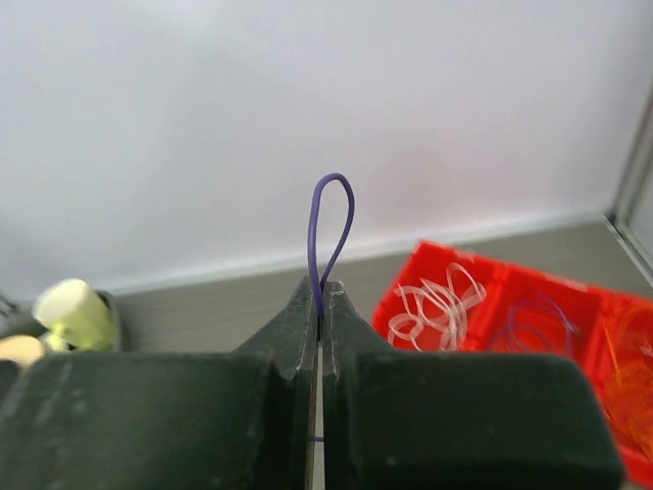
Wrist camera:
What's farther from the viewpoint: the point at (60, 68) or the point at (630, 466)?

the point at (60, 68)

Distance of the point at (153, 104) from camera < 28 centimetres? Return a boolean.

false

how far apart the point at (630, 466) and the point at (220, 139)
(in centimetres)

~59.9 centimetres

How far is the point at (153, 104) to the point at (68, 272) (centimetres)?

~43.4 centimetres

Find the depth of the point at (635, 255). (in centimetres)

~58.6 centimetres

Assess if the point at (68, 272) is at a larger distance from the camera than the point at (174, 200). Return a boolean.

true

